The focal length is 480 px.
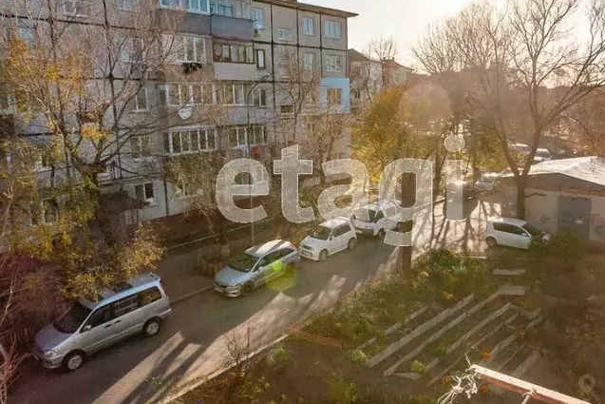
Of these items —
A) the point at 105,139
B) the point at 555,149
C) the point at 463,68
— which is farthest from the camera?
the point at 555,149

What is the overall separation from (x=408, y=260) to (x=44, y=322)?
10.4m

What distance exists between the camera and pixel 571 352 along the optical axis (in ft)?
39.0

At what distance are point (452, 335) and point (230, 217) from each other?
10.2 meters

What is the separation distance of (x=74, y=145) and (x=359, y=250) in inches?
447

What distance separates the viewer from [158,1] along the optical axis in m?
19.9

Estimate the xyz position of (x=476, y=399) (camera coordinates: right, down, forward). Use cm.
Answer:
(371, 418, 1011)

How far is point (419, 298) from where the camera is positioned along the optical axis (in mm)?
14257

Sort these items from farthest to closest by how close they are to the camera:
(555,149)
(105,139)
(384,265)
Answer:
(555,149) > (384,265) > (105,139)

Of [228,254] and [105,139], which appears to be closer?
[105,139]

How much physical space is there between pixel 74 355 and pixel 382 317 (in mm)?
7679

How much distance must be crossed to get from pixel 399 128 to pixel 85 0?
566 inches

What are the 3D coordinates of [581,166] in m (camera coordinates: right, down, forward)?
(12.91, -1.62, 21.03)

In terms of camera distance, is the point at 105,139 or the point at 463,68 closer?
the point at 105,139

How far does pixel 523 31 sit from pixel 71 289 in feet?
60.3

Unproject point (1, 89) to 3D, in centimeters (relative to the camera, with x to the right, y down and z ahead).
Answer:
(-767, -291, 1281)

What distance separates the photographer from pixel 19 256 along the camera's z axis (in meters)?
12.5

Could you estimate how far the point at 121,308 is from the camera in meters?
12.7

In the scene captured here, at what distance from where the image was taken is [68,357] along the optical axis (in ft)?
39.3

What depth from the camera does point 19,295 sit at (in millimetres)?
11534

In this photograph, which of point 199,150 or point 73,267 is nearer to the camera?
point 73,267

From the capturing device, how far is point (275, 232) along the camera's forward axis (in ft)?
68.7

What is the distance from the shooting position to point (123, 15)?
1759cm
